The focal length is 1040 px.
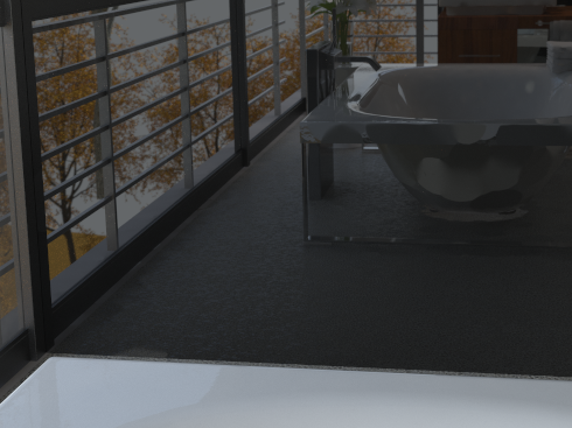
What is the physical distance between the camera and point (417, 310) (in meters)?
2.93

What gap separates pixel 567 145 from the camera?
2725 millimetres

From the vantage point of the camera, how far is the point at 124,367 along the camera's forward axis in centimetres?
178

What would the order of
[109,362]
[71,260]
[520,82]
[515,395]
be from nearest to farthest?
[515,395], [109,362], [520,82], [71,260]

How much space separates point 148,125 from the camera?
2.94m

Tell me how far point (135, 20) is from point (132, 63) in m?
0.12

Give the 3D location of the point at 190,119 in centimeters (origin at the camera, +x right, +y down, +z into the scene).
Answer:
(-27, -27, 291)

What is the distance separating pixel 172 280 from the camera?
305cm

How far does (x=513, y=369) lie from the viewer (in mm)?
2919

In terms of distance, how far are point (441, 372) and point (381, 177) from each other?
0.58 m

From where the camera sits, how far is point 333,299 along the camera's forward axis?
2.97 metres

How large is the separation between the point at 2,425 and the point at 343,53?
1517mm

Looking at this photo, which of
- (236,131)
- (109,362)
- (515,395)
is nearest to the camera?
(515,395)

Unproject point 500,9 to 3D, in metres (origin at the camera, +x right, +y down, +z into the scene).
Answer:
(0.56, -0.54, 2.67)

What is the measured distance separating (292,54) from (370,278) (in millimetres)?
666

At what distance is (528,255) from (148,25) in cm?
123

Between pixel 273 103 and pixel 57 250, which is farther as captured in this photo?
pixel 57 250

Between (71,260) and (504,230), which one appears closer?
(504,230)

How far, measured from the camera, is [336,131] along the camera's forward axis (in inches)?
112

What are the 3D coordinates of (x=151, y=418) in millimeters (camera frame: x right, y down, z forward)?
(-202, 305, 1598)

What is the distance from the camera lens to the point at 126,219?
3.03 m

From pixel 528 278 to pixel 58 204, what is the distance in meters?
1.36
